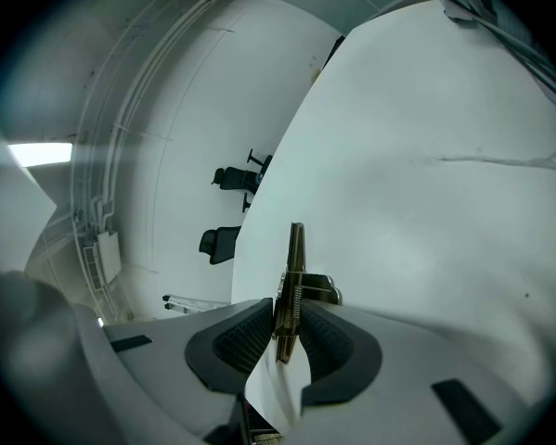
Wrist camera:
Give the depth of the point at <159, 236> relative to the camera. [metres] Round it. ~2.1m
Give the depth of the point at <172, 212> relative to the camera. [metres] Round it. ~2.1m
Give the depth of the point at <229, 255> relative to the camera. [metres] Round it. ~1.5m
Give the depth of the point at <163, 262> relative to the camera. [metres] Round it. ~2.3m
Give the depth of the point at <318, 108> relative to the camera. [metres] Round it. ~0.2m
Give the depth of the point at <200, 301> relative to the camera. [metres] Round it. ~2.7m
